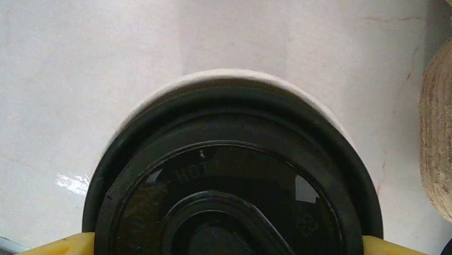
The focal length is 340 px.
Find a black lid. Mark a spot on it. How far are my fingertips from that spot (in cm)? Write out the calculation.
Where the fingertips would meet: at (227, 253), depth ≈ 9.4 cm
Black lid: at (231, 206), depth ≈ 8.1 cm
Forward = object depth − fingertip depth = 8.1 − 9.4 = -1.3 cm
Right of the fingertips ≈ 0.1 cm
Down from the fingertips ≈ -1.6 cm
Distance = √(forward² + right² + down²) = √((-1.3)² + 0.1² + (-1.6)²) = 2.1 cm
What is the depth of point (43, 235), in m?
0.223
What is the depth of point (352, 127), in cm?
20.8
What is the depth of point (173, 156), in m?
0.083
